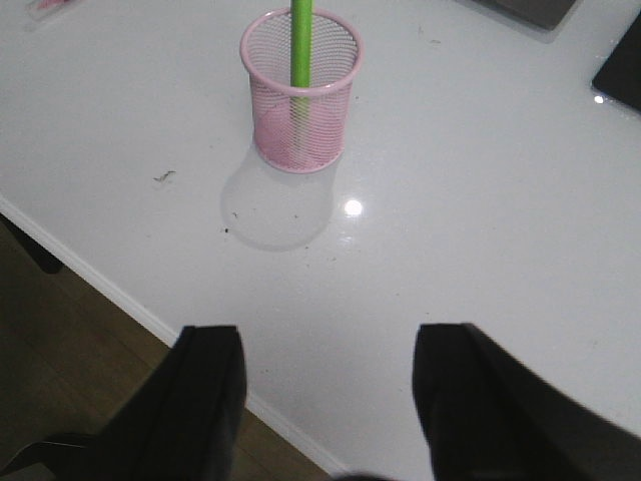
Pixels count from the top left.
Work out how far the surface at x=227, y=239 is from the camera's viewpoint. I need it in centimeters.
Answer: Its depth is about 38.8 cm.
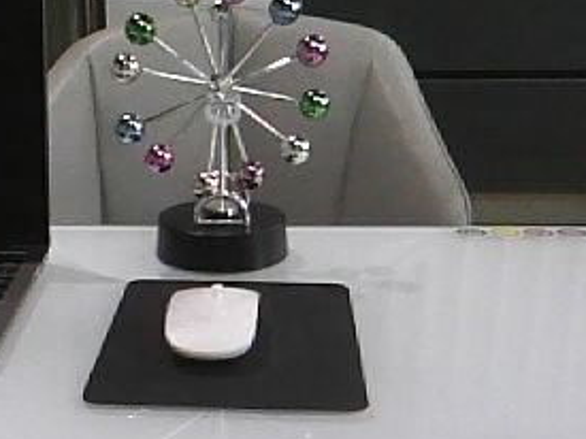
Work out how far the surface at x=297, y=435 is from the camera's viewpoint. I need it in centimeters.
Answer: Its depth is about 55.6 cm.
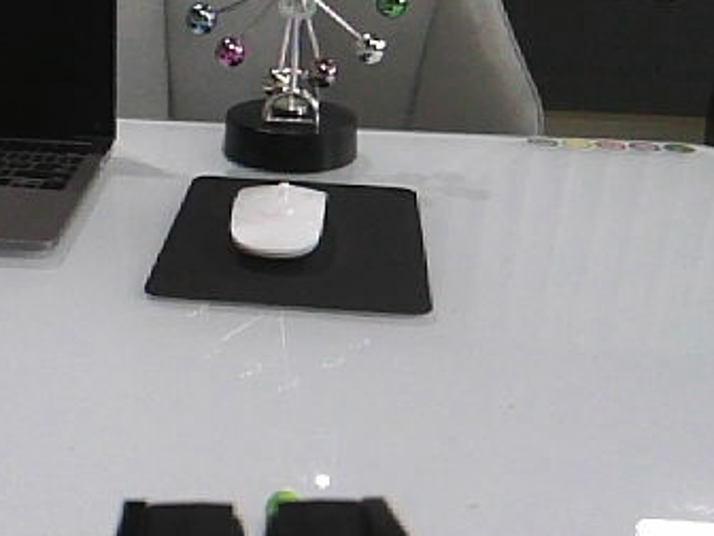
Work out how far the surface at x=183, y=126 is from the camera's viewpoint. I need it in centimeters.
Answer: Its depth is about 88.1 cm.
